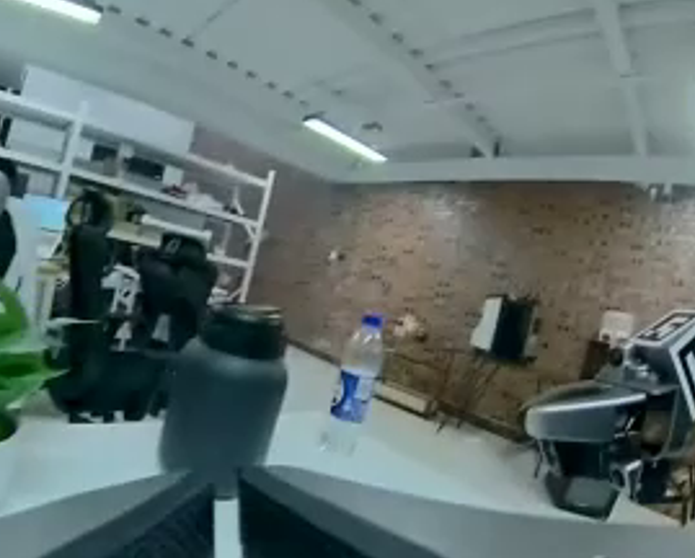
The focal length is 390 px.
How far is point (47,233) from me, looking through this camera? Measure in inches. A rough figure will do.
About 78in from the camera.
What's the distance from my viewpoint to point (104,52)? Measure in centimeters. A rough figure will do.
Point (104,52) sits about 289cm away.
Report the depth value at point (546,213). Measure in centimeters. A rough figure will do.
Depth: 410cm.
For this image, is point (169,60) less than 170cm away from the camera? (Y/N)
N
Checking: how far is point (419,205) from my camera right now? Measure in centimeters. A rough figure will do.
The depth is 499cm.
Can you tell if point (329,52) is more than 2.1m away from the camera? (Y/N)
Y
